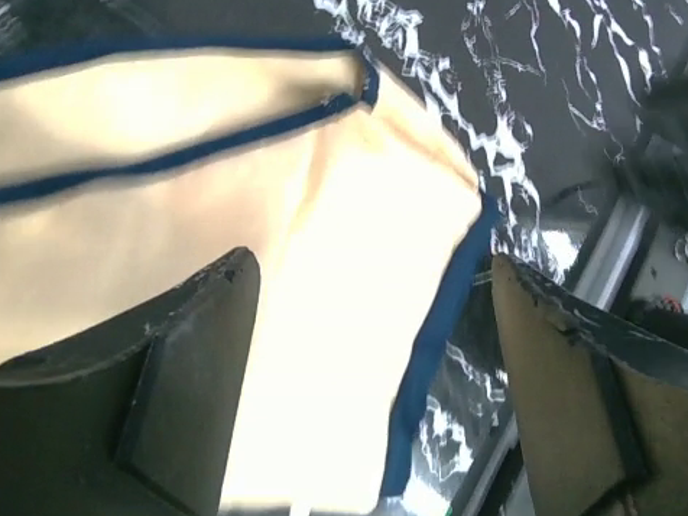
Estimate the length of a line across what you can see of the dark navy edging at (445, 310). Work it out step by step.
Physical span ≈ 13.6 cm
Endpoints: (382, 496), (485, 195)
Span in the image = sqrt((485 - 382)^2 + (496 - 195)^2) = 318 px
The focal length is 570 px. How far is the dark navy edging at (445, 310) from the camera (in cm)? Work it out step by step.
Depth = focal length * physical span / span in the image = 570 * 13.6 / 318 = 24.4 cm
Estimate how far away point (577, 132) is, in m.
0.336
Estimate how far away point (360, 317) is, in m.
0.237
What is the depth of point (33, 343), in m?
0.158
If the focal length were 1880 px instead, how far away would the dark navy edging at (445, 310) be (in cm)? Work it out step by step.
Depth = focal length * physical span / span in the image = 1880 * 13.6 / 318 = 80.4 cm
